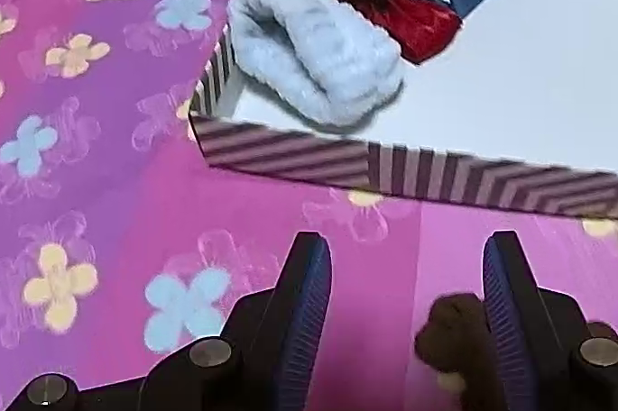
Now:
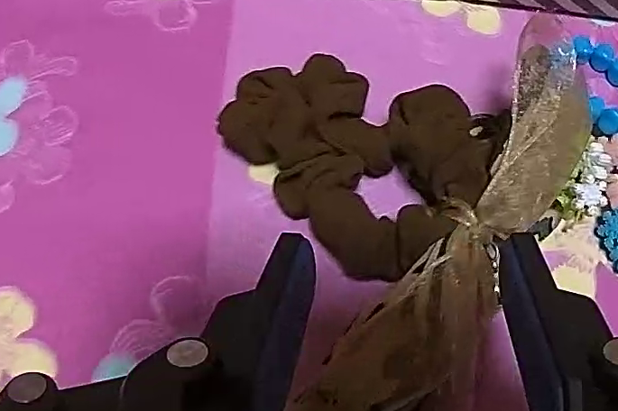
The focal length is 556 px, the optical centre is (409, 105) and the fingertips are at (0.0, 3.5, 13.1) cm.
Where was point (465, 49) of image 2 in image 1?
out of view
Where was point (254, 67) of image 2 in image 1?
[445, 291]
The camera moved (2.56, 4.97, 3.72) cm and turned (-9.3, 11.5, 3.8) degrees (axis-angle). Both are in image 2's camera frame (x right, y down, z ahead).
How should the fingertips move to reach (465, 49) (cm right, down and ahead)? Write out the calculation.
In image 1: out of view, so can't triangulate
Depth ≈ 20.7 cm
Right of the camera = (x - centre x) × depth / focal length = (465 - 409) × 20.7 / 556 = 2.1 cm
Down from the camera = (y - centre y) × depth / focal length = (49 - 105) × 20.7 / 556 = -2.1 cm
Offset = (right, down, depth) - fingertips = (2.1, -2.1, 20.7) - (0.0, 3.5, 13.1) = (2.1, -5.6, 7.6) cm
Would closing now pinch that exact spot? no
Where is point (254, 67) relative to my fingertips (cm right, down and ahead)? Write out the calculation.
In image 1: (445, 291)
Lens distortion: small
Without the rotation = (445, 291) rotated by (9.3, -11.5, -3.8) degrees = (342, 196)
Shift in y = 196 - 67 = 129 px
Pixels from centre = 196 - 105 = 91 px
Depth = (focal length × move down - pixels from centre × move ahead) / shift = (556 × 4.97 - 91 × 3.72) / 129 = (2763.32 - 338.52) / 129 = 2424.8 / 129 = 18.8 cm
Right of the camera ≈ -5.4 cm
Down from the camera ≈ -1.3 cm
Offset = (right, down, depth) - fingertips = (-5.4, -1.3, 18.8) - (0.0, 3.5, 13.1) = (-5.4, -4.8, 5.7) cm
Would closing now pinch that exact spot? no
